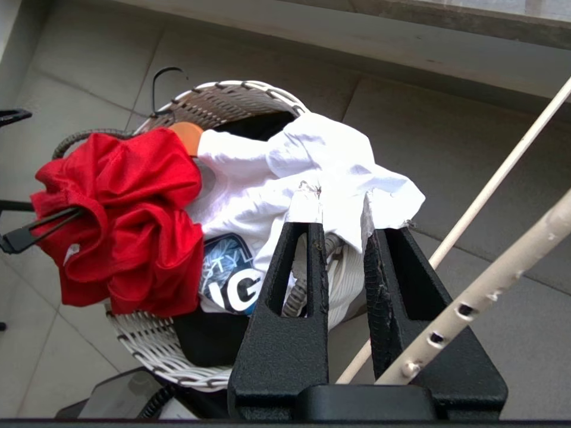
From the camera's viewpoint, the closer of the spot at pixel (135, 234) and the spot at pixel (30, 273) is the spot at pixel (135, 234).
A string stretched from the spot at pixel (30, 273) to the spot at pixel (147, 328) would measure 92.4 centimeters.
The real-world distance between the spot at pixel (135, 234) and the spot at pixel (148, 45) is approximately 83.7 centimeters.
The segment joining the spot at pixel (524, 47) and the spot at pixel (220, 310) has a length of 46.0 centimeters.
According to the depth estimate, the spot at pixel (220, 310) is 42.6 centimeters from the camera.
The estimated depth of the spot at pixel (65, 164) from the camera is 43.6 centimeters.
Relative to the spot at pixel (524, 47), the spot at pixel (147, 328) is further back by 9.3 centimeters.
